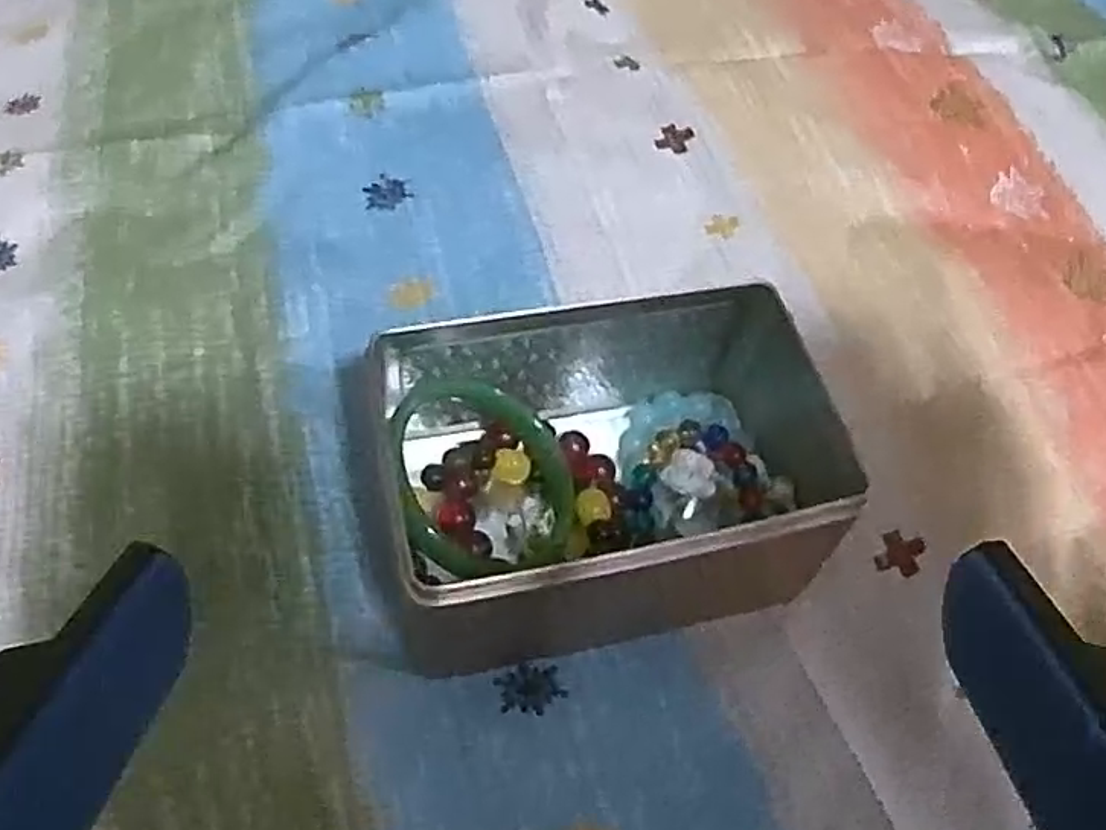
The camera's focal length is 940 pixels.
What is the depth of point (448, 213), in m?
0.414
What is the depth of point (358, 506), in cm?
31.7
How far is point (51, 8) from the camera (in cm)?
48.8
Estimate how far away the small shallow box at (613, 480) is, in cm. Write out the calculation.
Actual span ≈ 10.9 cm
Opposite edges: (586, 304), (637, 636)
Apparent span = √((637 - 586)² + (636 - 304)²) = 336 px
Depth = focal length · actual span / apparent span = 940 · 10.9 / 336 = 30.5 cm
